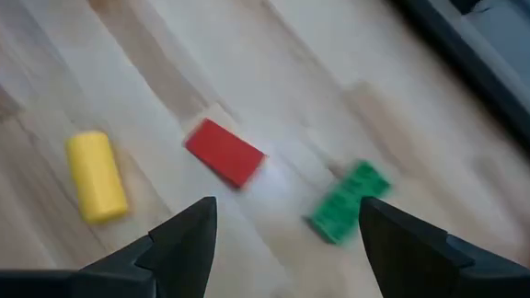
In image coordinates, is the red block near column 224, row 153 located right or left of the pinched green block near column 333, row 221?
Left.
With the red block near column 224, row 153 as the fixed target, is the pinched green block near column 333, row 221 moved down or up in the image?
Up.
